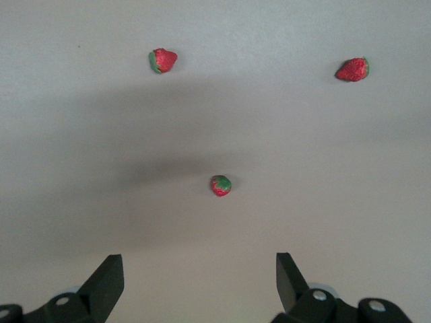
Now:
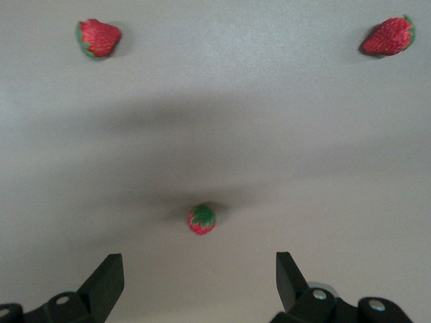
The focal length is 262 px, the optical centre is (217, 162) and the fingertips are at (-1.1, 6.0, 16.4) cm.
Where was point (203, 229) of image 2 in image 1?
[222, 192]
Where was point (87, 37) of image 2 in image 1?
[156, 59]
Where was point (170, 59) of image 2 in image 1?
[208, 75]
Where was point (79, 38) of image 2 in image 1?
[151, 60]
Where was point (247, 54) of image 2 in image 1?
[260, 74]
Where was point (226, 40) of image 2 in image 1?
[247, 65]
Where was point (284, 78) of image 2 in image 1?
[284, 91]
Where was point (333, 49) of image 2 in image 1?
[318, 74]
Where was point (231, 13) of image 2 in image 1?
[252, 47]
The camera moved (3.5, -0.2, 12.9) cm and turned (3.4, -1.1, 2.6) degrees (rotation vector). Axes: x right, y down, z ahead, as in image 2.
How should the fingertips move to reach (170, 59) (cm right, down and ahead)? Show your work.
In image 1: (208, 75)
Lens distortion: small
With the camera's turn undone = (208, 75) rotated by (-3.4, 1.1, -2.6) degrees = (210, 92)
Shift in x = 210 - 170 = 40 px
Pixels from centre = 210 - 217 = -7 px
Depth = (focal length * move right - pixels from centre * move ahead) / shift = (262 * 3.5 - (-7) * 12.9) / 40 = (917 - (-90.3)) / 40 = 1007.3 / 40 = 25.2 cm
Right of the camera = (x - centre x) * depth / focal length = (170 - 217) * 25.2 / 262 = -4.5 cm
Down from the camera = (y - centre y) * depth / focal length = (59 - 162) * 25.2 / 262 = -9.9 cm
From the fingertips = (right, down, depth) - fingertips = (-4.5, -9.9, 25.2) - (-1.1, 6.0, 16.4) = (-3.4, -15.9, 8.8) cm
Would closing now pinch that exact spot? no
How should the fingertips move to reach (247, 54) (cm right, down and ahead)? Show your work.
In image 1: (260, 74)
Lens distortion: small
With the camera's turn undone = (260, 74) rotated by (-3.4, 1.1, -2.6) degrees = (261, 89)
Shift in y = 89 - 54 = 35 px
Pixels from centre = 89 - 162 = -73 px
Depth = (focal length * move down - pixels from centre * move ahead) / shift = (262 * (-0.2) - (-73) * 12.9) / 35 = (-52.4 - (-941.7)) / 35 = 889.3 / 35 = 25.4 cm
Right of the camera: about 3.0 cm
Down from the camera: about -10.6 cm
From the fingertips = (right, down, depth) - fingertips = (3.0, -10.6, 25.4) - (-1.1, 6.0, 16.4) = (4.1, -16.6, 9.0) cm
Would closing now pinch that exact spot? no
